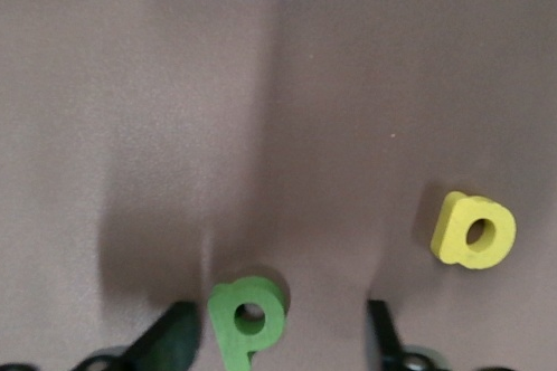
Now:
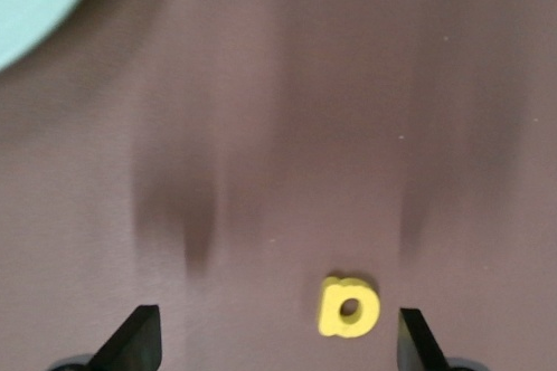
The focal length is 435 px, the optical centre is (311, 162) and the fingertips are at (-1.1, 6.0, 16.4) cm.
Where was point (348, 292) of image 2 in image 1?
[480, 209]
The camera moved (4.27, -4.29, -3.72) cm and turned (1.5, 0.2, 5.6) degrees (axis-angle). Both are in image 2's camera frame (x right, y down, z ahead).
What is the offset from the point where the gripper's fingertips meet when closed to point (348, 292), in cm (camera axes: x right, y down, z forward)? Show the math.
Match in image 1: (480, 209)
Lens distortion: small
Corrected for the turn = (480, 209) rotated by (-1.5, -0.2, -5.6) degrees = (483, 204)
Disparity in x = 483 - 348 = 135 px
Pixels from centre = 483 - 311 = 172 px
Depth = (focal length * move right - pixels from centre * move ahead) / disparity = (435 * 4.27 - 172 * (-3.72)) / 135 = (1857.45 - (-639.84)) / 135 = 2497.29 / 135 = 18.5 cm
Right of the camera = (x - centre x) * depth / focal length = (348 - 311) * 18.5 / 435 = 1.6 cm
Down from the camera = (y - centre y) * depth / focal length = (292 - 162) * 18.5 / 435 = 5.5 cm
From the fingertips = (right, down, depth) - fingertips = (1.6, 5.5, 18.5) - (-1.1, 6.0, 16.4) = (2.7, -0.5, 2.1) cm
If I closed now, would that point be between the fingertips? no
